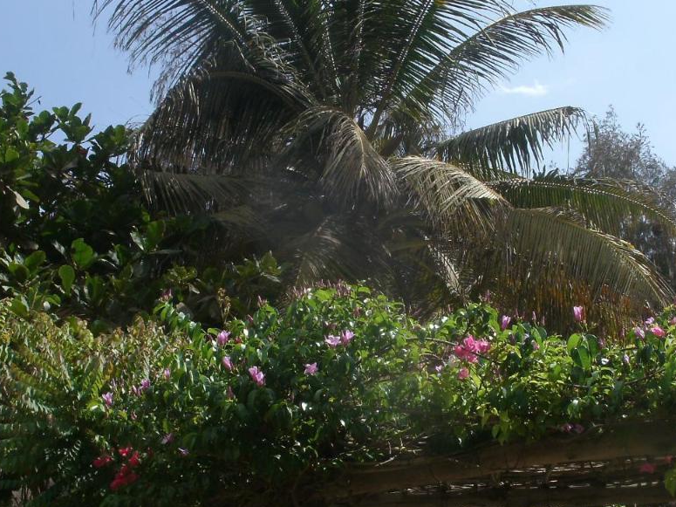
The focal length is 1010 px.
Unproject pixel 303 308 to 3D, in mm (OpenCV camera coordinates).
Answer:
(-193, 314, 5750)

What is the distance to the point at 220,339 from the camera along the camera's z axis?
6087mm

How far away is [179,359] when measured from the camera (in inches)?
221

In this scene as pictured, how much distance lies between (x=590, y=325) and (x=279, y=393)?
5.22 metres

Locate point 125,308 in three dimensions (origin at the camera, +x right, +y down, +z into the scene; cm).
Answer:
(-189, 49, 902)

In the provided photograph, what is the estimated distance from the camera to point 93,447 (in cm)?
619

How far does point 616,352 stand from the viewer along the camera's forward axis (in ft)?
16.7

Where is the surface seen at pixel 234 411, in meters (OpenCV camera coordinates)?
(-0.55, 0.84, 5.32)

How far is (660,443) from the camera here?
4.93 metres

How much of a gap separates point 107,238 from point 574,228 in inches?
183

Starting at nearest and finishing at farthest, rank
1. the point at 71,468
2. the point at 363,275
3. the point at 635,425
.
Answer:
the point at 635,425 < the point at 71,468 < the point at 363,275

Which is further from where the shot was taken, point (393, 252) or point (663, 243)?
point (663, 243)

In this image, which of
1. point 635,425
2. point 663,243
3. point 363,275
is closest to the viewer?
point 635,425

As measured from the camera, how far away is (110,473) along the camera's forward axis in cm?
617

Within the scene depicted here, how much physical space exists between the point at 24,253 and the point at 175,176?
1.68 m

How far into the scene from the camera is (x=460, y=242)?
34.4 feet

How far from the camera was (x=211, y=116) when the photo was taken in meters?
11.2

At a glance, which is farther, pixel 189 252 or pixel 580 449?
pixel 189 252

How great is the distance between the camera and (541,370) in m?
5.07

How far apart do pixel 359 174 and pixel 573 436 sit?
4.53 meters

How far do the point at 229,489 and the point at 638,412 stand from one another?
261 cm

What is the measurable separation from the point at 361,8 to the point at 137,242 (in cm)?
366
